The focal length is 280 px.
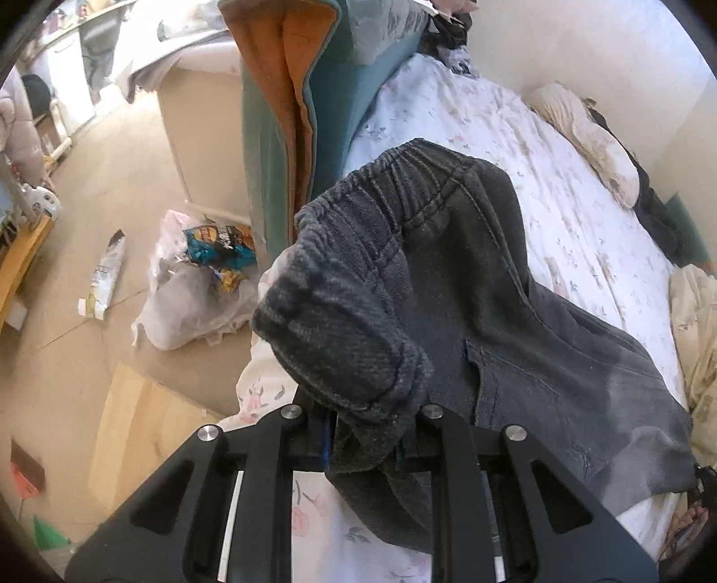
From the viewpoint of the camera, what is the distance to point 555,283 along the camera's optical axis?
285mm

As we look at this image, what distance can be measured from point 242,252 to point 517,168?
577 mm

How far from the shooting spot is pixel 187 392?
1.761ft

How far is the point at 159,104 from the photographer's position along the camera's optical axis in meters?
0.344

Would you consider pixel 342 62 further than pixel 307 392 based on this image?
Yes

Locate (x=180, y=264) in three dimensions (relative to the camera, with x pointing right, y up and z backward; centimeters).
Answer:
(-41.3, 5.3, -54.2)

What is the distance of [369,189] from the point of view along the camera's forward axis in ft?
0.416

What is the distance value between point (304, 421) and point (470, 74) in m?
1.091

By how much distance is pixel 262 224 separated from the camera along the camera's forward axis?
24.7cm

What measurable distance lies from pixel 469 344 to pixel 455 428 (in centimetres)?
14.3

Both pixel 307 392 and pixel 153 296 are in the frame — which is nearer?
pixel 307 392

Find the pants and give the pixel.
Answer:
(471,287)

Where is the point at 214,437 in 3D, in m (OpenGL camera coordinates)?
(-0.041, -0.042, -0.061)

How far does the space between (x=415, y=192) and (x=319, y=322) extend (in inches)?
3.71

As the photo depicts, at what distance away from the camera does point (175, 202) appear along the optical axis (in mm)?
766

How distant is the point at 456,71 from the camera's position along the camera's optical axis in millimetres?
692

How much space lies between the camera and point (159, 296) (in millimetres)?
530

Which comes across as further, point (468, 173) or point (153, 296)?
point (153, 296)
